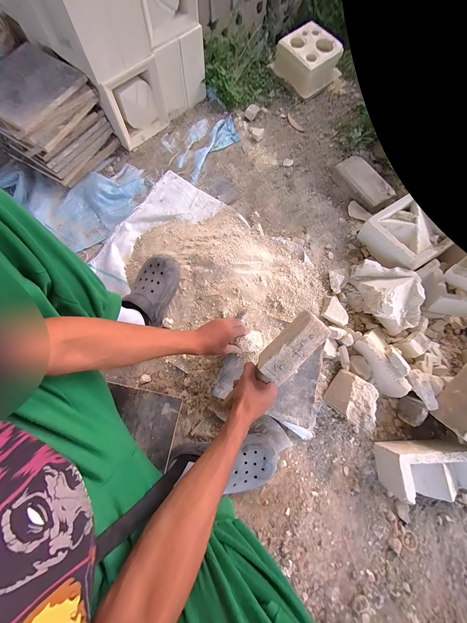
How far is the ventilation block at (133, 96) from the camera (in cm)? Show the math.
Endpoints: (122, 73), (155, 134)
Actual size ≈ 24.2 cm
Size in pixels = √((155 − 122)² + (134 − 73)²) = 69 px
Focal length ≈ 230 px
Depth = focal length × actual size ÷ size in pixels = 230 × 24.2 ÷ 69 = 80.7 cm
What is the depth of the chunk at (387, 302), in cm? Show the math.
Endpoints: (392, 268), (392, 335)
Actual size ≈ 20.1 cm
Size in pixels = 335 − 268 = 67 px
Depth = focal length × actual size ÷ size in pixels = 230 × 20.1 ÷ 67 = 69.0 cm
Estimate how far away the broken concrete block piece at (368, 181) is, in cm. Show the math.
Endpoints: (340, 162), (385, 206)
Actual size ≈ 21.6 cm
Size in pixels = √((385 − 340)² + (206 − 162)²) = 63 px
Depth = focal length × actual size ÷ size in pixels = 230 × 21.6 ÷ 63 = 78.9 cm
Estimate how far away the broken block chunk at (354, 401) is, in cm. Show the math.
Endpoints: (324, 394), (376, 425)
Actual size ≈ 15.8 cm
Size in pixels = √((376 − 324)² + (425 − 394)²) = 61 px
Depth = focal length × actual size ÷ size in pixels = 230 × 15.8 ÷ 61 = 59.6 cm
